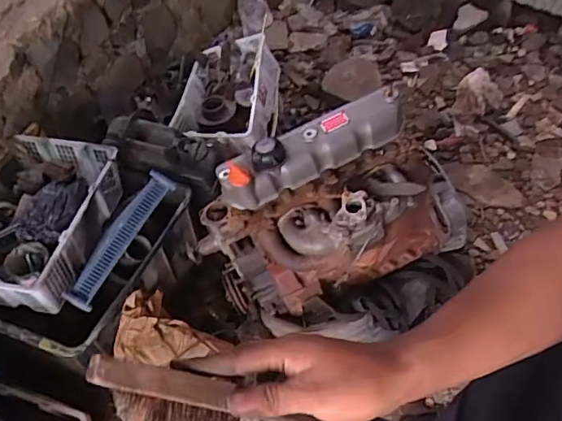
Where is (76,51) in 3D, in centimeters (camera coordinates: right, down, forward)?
(-66.9, -51.9, 165.8)

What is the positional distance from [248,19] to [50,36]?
99.1 centimetres

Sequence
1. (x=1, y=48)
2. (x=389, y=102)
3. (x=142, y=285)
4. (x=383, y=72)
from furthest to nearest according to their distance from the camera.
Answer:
(x=383, y=72), (x=1, y=48), (x=142, y=285), (x=389, y=102)

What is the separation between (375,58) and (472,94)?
1.540 feet

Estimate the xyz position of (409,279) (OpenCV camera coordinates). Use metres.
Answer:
(0.378, 0.202, 1.468)

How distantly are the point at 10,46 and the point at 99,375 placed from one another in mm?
1482

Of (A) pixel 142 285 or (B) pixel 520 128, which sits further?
(B) pixel 520 128

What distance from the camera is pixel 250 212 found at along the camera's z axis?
1176 mm

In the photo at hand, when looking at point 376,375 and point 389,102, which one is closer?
point 376,375

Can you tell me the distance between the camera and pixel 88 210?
4.314 ft

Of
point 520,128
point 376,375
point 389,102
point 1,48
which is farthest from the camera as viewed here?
point 520,128

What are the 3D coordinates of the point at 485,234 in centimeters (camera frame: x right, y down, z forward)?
(69.1, 8.1, 168.5)

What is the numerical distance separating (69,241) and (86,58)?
75.9cm

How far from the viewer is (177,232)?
1445 mm

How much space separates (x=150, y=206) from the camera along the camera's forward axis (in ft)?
4.252

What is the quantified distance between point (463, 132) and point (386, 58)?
0.524 metres

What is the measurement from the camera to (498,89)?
6.517 feet

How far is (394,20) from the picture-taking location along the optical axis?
91.04 inches

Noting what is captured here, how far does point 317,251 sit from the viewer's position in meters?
1.134

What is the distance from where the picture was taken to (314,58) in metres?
2.261

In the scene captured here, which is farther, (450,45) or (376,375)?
(450,45)

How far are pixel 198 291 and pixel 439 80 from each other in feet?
4.312

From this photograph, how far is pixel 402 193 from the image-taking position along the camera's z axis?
43.85 inches
